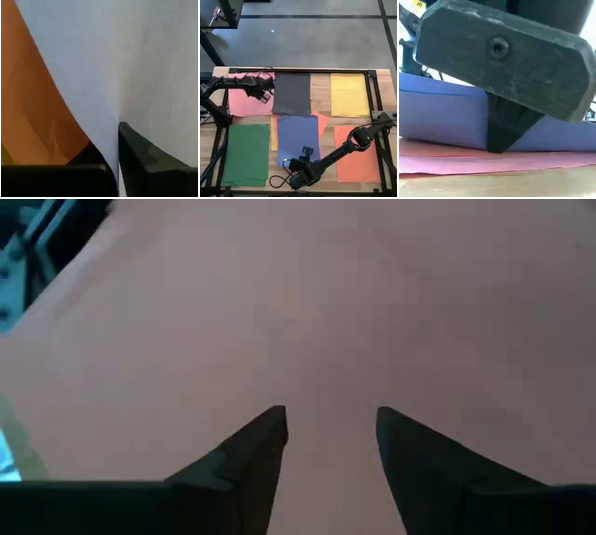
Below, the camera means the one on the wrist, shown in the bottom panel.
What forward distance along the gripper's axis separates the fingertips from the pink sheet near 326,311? 1.8in
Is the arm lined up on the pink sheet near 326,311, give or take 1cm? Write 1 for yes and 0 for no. 0
